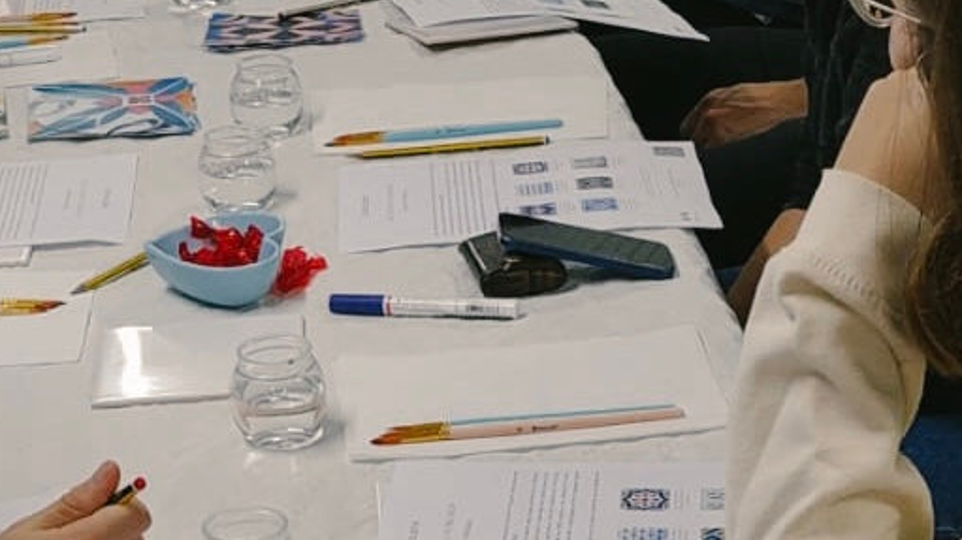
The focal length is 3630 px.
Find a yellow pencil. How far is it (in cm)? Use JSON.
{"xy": [450, 147], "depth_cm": 261.6}
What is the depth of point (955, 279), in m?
1.809
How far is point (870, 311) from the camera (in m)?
1.846
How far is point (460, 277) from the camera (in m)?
2.387
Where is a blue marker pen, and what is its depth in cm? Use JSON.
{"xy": [420, 307], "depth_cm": 232.8}
